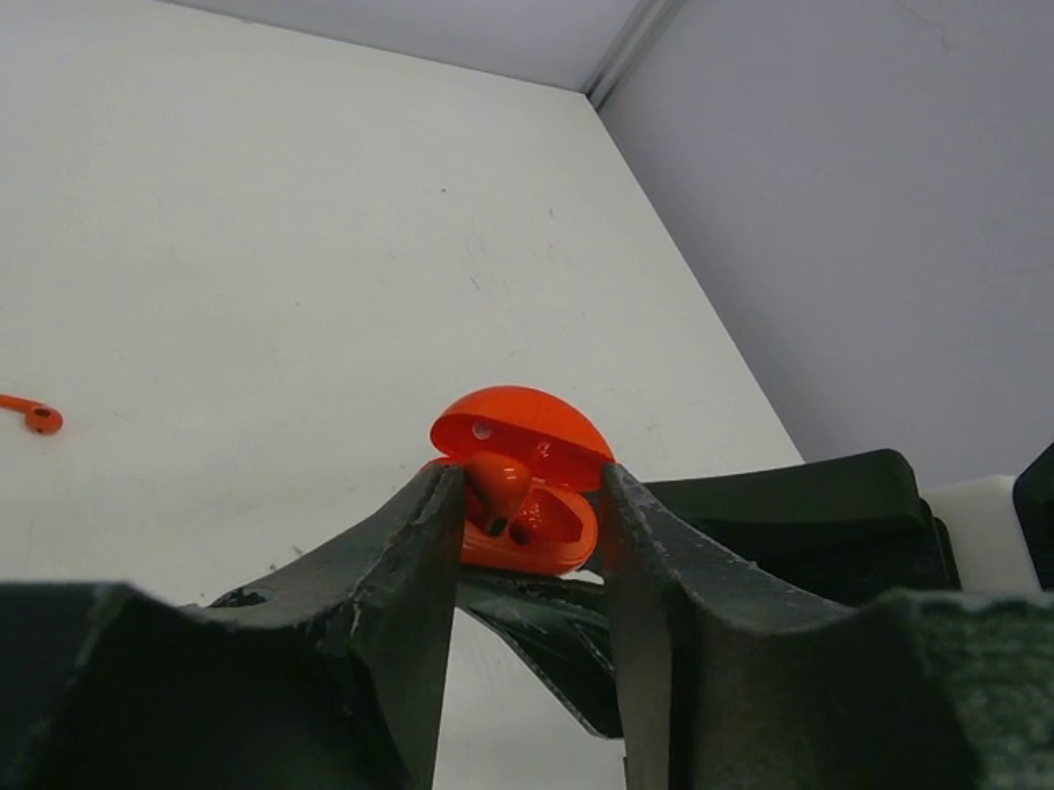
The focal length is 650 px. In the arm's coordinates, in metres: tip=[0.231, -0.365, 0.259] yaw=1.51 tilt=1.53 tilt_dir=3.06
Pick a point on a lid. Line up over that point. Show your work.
Lid: pixel (524, 423)
Where the gripper would land: (506, 497)
Error right in the image ~ -0.003 m
Error up in the image ~ 0.013 m
Image right, in the arm's axes = (cos(yaw), sin(yaw)) = (cos(1.51), sin(1.51)) = (0.061, 0.998)
Image up, in the arm's axes = (-sin(yaw), cos(yaw)) = (-0.998, 0.061)
Move = error right * image right + error up * image up = -0.003 * (0.061, 0.998) + 0.013 * (-0.998, 0.061) = (-0.013, -0.002) m
New position = tip + move = (0.231, -0.365) + (-0.013, -0.002) = (0.218, -0.367) m
Length of the move = sqrt((-0.013)**2 + (-0.002)**2) = 0.013 m
Lined up to begin with (within 0.02 m)? 0.013 < 0.02, so yes
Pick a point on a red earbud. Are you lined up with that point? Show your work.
Red earbud: pixel (41, 418)
Where the gripper would land: (506, 497)
Error right in the image ~ -0.141 m
Error up in the image ~ 0.101 m
Image right, in the arm's axes = (cos(yaw), sin(yaw)) = (cos(1.51), sin(1.51)) = (0.061, 0.998)
Image up, in the arm's axes = (-sin(yaw), cos(yaw)) = (-0.998, 0.061)
Move = error right * image right + error up * image up = -0.141 * (0.061, 0.998) + 0.101 * (-0.998, 0.061) = (-0.109, -0.135) m
New position = tip + move = (0.231, -0.365) + (-0.109, -0.135) = (0.122, -0.500) m
Length of the move = sqrt((-0.109)**2 + (-0.135)**2) = 0.174 m
Lined up (within 0.02 m)? 0.174 >= 0.02, so no
